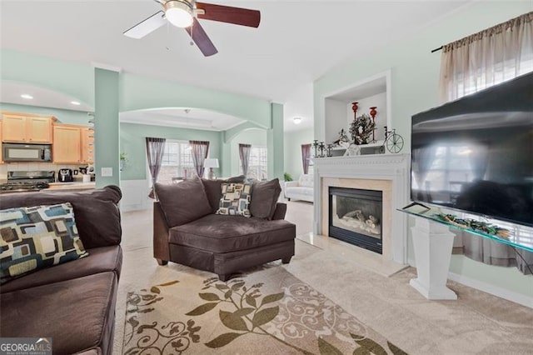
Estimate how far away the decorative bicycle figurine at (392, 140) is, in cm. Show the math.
Opposite edges: (393, 128), (393, 153)
True size ≈ 30.3 cm
Size in the image = 153 − 128 = 25 px
Focal length ≈ 220 px
Depth = focal length × true size ÷ size in the image = 220 × 30.3 ÷ 25 = 266.6 cm
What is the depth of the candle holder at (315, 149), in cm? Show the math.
Opposite edges: (316, 139), (314, 157)
True size ≈ 29.4 cm
Size in the image = √((316 − 314)² + (157 − 139)²) = 18 px
Depth = focal length × true size ÷ size in the image = 220 × 29.4 ÷ 18 = 359.3 cm
